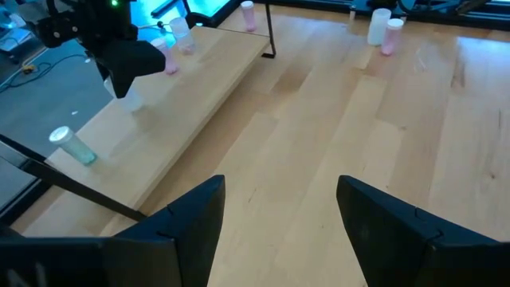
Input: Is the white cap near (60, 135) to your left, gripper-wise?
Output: Yes
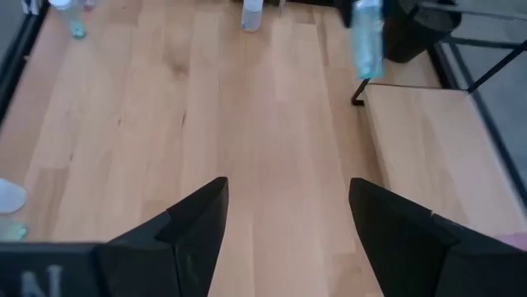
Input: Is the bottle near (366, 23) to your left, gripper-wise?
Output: No
